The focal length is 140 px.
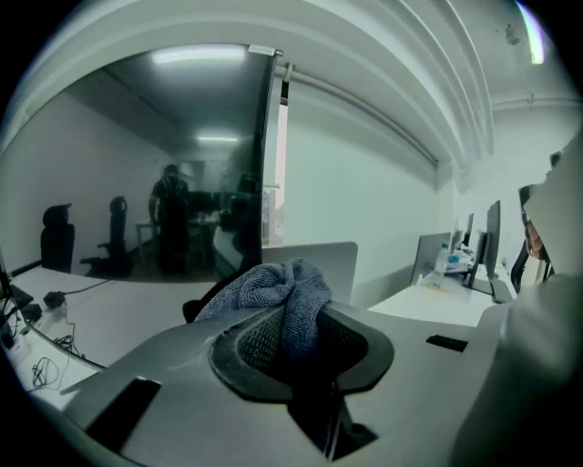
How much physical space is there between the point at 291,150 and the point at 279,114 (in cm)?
17.6

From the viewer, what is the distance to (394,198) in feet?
2.555

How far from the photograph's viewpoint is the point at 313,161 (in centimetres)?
55.0

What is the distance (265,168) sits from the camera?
485 millimetres

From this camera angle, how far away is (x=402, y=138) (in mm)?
779

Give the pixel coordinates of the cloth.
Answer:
(273, 293)

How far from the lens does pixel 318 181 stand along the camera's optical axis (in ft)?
1.865

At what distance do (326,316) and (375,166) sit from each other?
876 millimetres

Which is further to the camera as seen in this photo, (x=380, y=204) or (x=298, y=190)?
(x=380, y=204)

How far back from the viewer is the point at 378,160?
69.1cm

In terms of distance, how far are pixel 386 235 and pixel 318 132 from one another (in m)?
0.718

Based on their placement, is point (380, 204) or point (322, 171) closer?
point (322, 171)

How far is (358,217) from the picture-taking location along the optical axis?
67.4cm

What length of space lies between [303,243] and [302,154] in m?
0.376

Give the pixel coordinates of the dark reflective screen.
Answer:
[164, 183]

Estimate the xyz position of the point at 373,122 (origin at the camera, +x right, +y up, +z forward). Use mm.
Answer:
(494, 694, 652)

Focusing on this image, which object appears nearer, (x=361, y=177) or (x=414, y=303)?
(x=414, y=303)

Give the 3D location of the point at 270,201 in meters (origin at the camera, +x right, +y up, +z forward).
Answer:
(-0.092, 0.123, 0.512)

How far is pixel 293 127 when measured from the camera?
1.636ft
